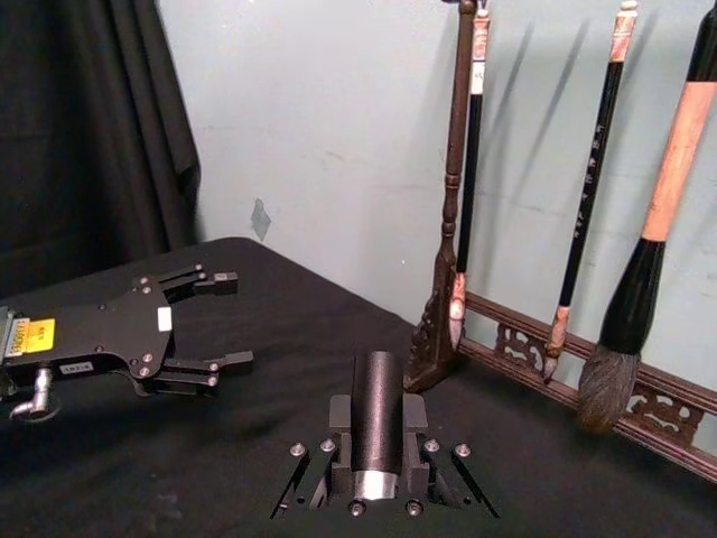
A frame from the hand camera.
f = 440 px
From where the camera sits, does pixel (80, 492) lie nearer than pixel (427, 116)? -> yes
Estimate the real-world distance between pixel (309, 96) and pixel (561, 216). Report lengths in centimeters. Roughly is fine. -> 36 cm
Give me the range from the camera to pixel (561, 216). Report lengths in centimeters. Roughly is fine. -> 36 cm
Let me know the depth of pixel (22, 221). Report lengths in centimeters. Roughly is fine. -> 84 cm
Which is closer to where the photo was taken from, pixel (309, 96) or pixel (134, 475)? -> pixel (134, 475)
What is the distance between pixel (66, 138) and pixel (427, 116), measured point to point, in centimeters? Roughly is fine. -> 77 cm
